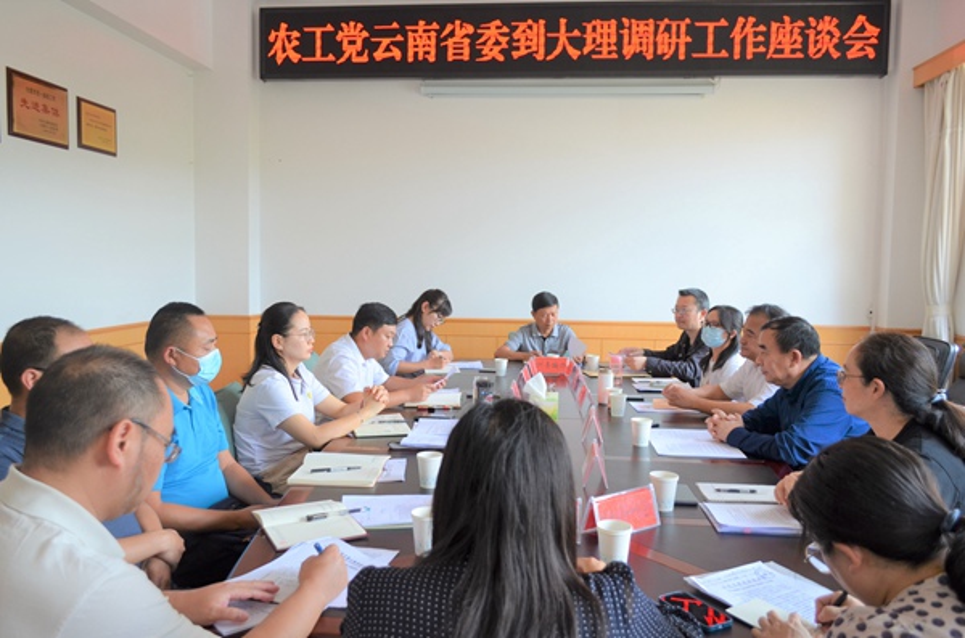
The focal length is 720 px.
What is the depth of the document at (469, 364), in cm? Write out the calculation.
Edge pixels: (452, 365), (483, 365)
Real size ≈ 19.6 cm
Apparent size = 483 - 452 = 31 px
Depth = focal length × real size / apparent size = 720 × 19.6 / 31 = 455.2 cm
